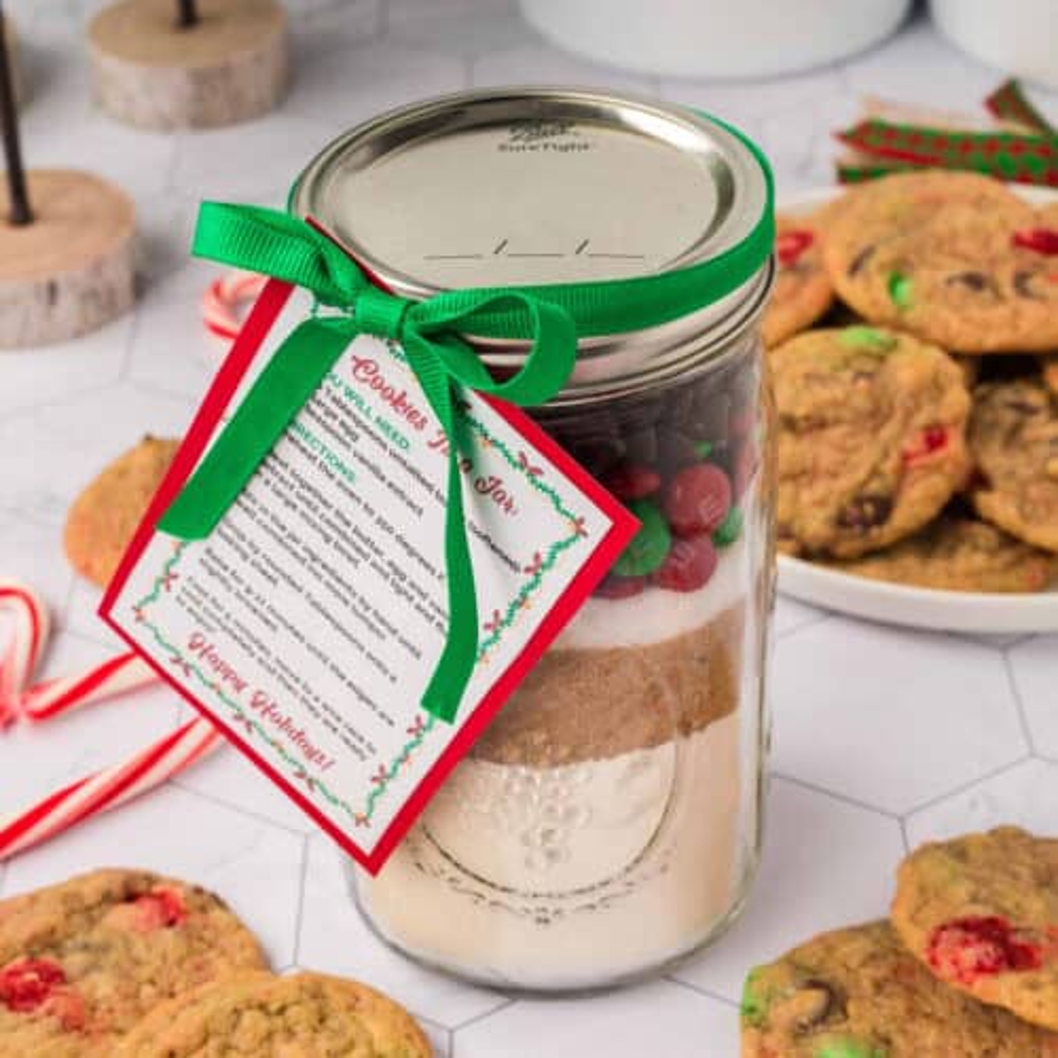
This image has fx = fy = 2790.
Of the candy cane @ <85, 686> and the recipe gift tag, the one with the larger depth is the candy cane.
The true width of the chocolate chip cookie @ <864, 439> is six centimetres.
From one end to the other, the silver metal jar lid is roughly nine centimetres.
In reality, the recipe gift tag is eight centimetres wide.
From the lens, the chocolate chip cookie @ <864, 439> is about sixty-seven centimetres away.
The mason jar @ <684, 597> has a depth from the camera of fifty-three centimetres.
